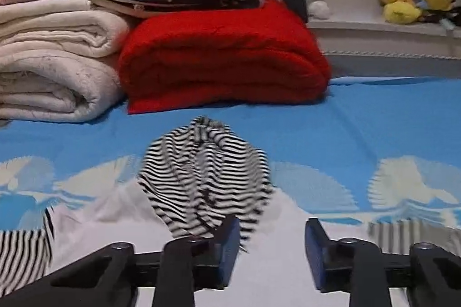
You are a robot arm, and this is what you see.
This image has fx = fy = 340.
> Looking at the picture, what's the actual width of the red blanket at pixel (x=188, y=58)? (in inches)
Approx. 10 inches
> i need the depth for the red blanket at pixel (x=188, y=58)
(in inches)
Approx. 33 inches
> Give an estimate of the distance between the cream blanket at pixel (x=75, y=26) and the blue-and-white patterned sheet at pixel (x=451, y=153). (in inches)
Approx. 41 inches
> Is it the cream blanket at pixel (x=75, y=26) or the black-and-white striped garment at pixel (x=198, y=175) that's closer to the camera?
The black-and-white striped garment
